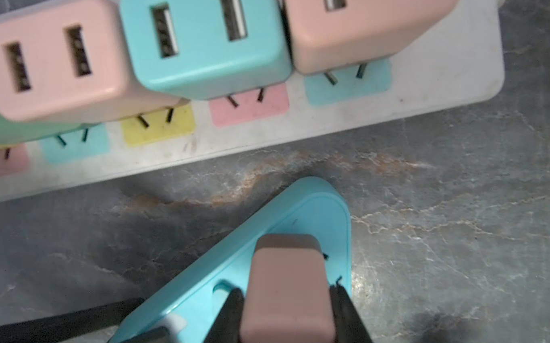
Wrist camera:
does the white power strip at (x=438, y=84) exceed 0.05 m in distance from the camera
yes
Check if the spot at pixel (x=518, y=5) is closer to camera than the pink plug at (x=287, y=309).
no
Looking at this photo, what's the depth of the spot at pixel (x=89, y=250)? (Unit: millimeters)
170 mm from the camera.
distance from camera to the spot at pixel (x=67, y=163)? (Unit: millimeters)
Close to 128 mm.
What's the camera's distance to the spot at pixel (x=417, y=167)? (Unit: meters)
It's roughly 0.142 m from the lens.
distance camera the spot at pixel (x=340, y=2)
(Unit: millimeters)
Estimated at 65 mm.
